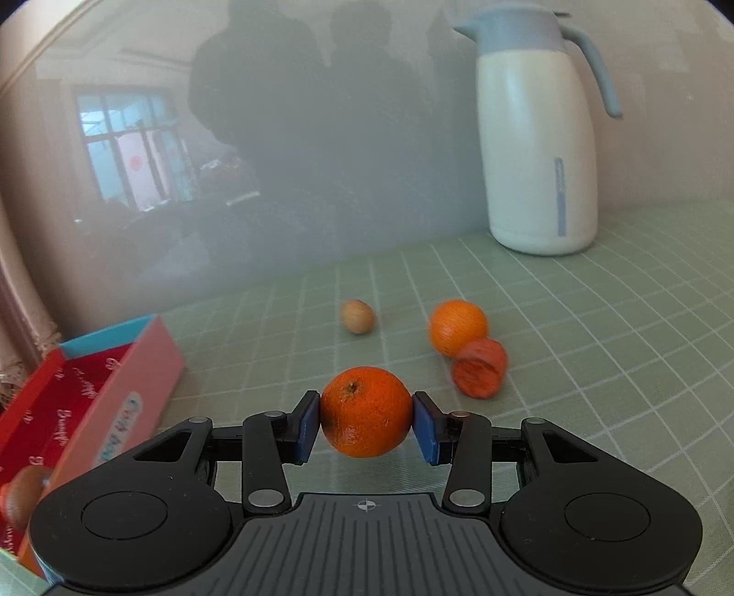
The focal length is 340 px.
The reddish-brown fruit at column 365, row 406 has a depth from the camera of 12.2 centimetres.
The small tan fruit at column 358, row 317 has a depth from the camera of 26.1 centimetres.
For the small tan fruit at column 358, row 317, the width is 2.7 centimetres.
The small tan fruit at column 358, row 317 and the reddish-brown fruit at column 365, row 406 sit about 14.2 centimetres from each other.
